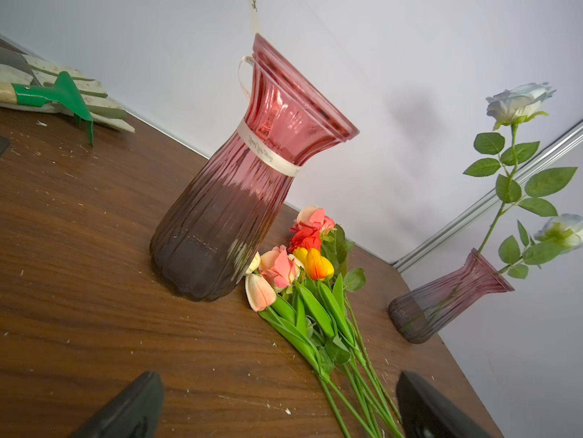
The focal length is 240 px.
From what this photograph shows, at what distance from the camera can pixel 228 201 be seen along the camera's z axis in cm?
20.8

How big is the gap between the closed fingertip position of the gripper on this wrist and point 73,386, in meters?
0.158

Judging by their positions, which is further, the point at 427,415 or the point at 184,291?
the point at 184,291

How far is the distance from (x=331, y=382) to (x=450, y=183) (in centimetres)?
67.5

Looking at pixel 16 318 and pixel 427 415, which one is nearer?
pixel 427 415

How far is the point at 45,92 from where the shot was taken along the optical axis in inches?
10.34

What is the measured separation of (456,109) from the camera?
0.609 metres

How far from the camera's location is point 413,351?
1.747ft

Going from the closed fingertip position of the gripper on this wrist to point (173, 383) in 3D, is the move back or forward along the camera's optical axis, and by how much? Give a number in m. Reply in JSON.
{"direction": "forward", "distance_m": 0.097}

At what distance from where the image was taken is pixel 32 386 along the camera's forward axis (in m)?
0.135

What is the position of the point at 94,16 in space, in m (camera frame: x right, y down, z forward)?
(-0.295, -0.281, 0.372)

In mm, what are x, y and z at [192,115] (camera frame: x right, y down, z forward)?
(-194, -185, 481)

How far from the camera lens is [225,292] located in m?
0.261

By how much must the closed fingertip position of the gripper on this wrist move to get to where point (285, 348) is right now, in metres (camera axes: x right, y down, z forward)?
(-0.003, 0.093, 0.204)

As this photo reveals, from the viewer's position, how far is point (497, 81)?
594 mm

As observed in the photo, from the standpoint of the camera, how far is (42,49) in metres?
0.376

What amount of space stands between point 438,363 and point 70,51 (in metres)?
0.914

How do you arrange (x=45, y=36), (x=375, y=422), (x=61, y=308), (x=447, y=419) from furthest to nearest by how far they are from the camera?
1. (x=45, y=36)
2. (x=375, y=422)
3. (x=61, y=308)
4. (x=447, y=419)

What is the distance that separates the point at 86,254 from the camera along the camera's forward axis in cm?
21.2

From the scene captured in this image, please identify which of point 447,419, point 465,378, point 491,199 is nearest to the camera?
point 447,419

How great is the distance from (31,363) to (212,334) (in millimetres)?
135

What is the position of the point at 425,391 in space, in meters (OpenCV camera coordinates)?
(0.039, 0.048, 0.071)

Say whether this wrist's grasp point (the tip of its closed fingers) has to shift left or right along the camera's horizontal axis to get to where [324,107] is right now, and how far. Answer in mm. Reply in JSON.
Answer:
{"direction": "right", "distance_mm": 26}

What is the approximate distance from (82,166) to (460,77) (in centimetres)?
70.1

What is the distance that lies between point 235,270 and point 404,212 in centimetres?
67.4

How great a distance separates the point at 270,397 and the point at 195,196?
19.9cm

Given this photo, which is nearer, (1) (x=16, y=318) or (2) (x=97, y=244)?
(1) (x=16, y=318)
